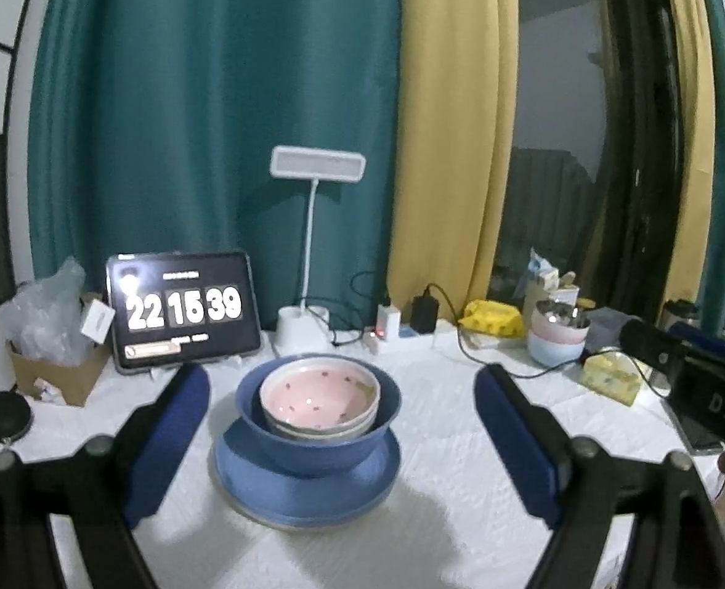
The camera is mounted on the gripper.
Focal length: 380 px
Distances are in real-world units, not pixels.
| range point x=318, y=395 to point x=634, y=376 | 51.0 cm |
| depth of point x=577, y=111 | 116.9 cm |
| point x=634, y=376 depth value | 50.1 cm |
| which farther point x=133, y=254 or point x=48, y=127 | point x=133, y=254 |
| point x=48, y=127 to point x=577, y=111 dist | 160.2 cm |
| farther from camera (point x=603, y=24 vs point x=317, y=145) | point x=603, y=24 |
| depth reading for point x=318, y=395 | 42.5 cm |
